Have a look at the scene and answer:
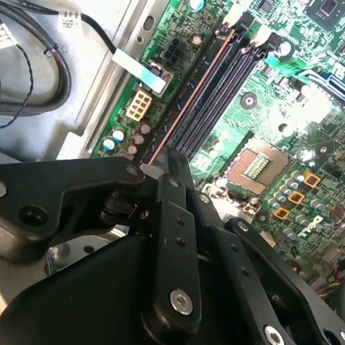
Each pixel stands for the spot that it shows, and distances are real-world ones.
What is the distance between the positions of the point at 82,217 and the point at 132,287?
0.039 metres

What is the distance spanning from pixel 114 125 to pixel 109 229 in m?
0.112

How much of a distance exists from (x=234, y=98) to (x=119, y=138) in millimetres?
86

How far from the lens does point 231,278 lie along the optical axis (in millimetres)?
78

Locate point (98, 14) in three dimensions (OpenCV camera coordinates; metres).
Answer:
(-0.049, -0.104, 0.184)

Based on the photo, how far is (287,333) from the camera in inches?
2.67

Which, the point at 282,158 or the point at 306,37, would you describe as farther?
the point at 282,158

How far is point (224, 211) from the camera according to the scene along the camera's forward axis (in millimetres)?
239

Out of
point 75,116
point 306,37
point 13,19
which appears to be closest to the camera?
point 13,19

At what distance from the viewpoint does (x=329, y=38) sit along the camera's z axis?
0.621ft

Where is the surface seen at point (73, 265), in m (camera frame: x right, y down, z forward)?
(-0.024, 0.023, 0.069)

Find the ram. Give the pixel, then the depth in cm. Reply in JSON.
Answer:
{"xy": [195, 89], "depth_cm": 16.2}

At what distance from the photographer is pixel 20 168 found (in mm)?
79

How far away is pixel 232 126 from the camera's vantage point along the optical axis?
0.212 m

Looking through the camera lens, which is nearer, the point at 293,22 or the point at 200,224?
the point at 200,224

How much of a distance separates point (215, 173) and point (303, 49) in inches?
4.14

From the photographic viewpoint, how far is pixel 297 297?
9.0 cm

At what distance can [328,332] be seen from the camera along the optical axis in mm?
80
